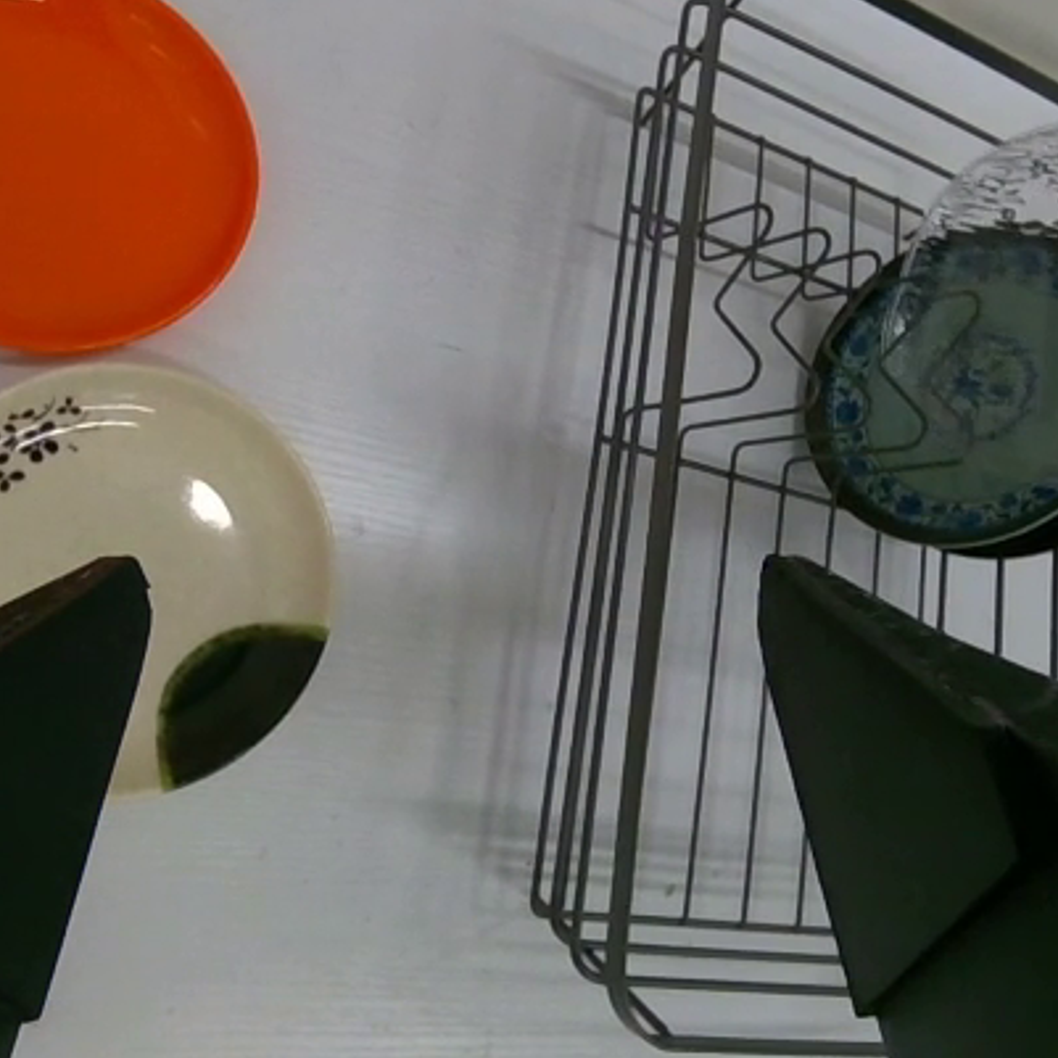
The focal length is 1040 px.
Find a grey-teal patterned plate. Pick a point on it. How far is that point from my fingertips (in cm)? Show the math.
Where the fingertips would meet: pixel (444, 579), depth: about 14.9 cm
Grey-teal patterned plate: pixel (956, 436), depth: about 46.4 cm
Forward = object depth - fingertip depth = 46.4 - 14.9 = 31.5 cm
Right of the fingertips: about 21.9 cm
Down from the fingertips: about -3.0 cm
Straight-line distance = sqrt(forward^2 + right^2 + down^2) = sqrt(31.5^2 + 21.9^2 + (-3.0)^2) = 38.5 cm
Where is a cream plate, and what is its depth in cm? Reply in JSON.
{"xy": [88, 463], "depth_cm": 36.8}
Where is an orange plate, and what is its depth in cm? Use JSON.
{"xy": [30, 146], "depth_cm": 37.5}
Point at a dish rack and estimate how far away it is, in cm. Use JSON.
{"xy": [813, 106], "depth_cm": 54.8}
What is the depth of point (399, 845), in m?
0.400
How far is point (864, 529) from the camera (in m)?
0.521
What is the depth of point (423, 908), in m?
0.400
